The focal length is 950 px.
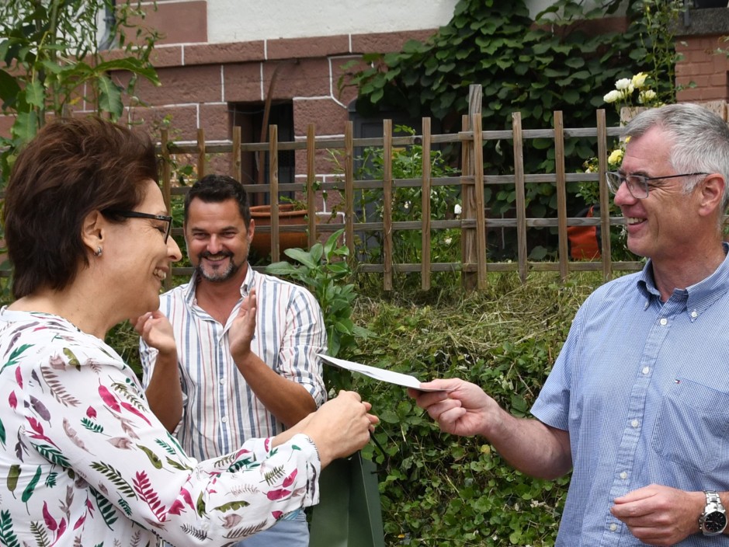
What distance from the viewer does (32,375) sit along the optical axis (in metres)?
1.70

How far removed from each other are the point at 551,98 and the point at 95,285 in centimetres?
650

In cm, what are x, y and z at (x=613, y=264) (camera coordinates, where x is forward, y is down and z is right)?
(523, -5, 139)

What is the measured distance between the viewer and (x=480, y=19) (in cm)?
808

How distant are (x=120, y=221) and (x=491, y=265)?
12.3 feet

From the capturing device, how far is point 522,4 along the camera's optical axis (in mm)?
8116

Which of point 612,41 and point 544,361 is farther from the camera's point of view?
point 612,41

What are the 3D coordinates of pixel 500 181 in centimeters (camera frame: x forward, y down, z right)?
(549, -54, 79)

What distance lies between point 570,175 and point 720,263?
316cm

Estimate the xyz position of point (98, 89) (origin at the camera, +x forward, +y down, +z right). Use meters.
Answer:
(5.50, -1.05, -1.52)

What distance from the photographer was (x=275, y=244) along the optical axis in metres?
5.73

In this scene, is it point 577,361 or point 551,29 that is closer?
point 577,361

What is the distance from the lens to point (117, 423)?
5.54 feet

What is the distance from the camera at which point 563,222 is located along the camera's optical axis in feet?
17.5

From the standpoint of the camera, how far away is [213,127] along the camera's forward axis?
9.00 metres

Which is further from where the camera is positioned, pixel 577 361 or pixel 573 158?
pixel 573 158

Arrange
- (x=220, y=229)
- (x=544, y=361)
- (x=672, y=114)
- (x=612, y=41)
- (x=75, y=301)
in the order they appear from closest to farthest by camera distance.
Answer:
(x=75, y=301)
(x=672, y=114)
(x=220, y=229)
(x=544, y=361)
(x=612, y=41)

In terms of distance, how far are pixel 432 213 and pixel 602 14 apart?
10.4ft

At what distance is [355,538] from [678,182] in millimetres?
1299

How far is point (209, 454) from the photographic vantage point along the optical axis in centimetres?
320

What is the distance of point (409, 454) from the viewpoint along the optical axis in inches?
177

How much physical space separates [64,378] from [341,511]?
1236 mm

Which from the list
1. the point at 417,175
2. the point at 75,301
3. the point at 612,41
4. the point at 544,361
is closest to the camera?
the point at 75,301
